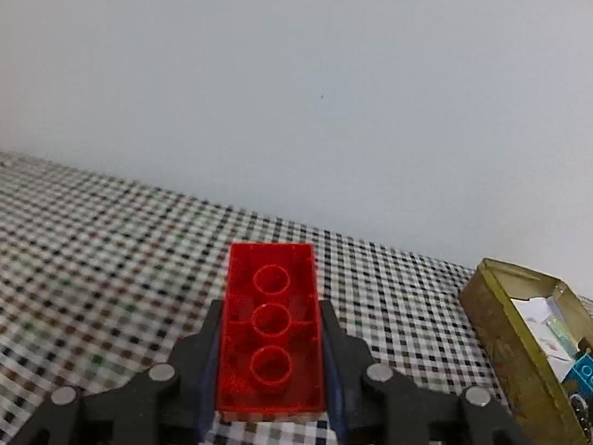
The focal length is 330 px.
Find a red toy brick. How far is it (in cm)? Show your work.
Location: (270, 328)
Edge pixels: (220, 331), (321, 329)
Span in the image = sqrt((321 - 220)**2 + (331 - 329)**2) = 101 px
Physical span ~ 3.3 cm
Depth = focal length * physical span / span in the image = 330 * 3.3 / 101 = 10.8 cm
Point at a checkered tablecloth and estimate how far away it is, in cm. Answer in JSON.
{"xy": [37, 268], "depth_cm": 21.2}
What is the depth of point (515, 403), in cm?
19.2
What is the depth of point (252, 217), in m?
0.364
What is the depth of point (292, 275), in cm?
12.9
